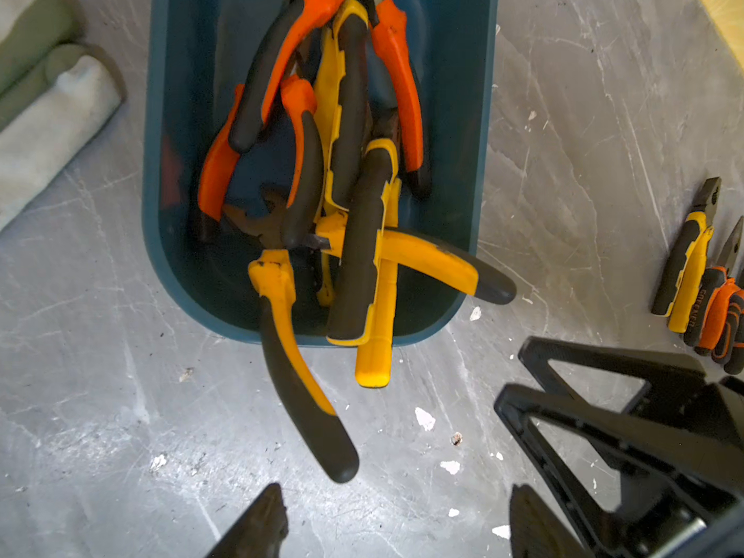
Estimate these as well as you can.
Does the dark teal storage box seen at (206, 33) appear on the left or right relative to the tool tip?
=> left
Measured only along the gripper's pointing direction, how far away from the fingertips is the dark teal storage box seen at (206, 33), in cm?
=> around 17.1 centimetres
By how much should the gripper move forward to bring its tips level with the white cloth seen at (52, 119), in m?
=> around 0.126 metres
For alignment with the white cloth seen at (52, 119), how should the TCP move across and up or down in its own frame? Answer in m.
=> left by 0.164 metres and up by 0.086 metres
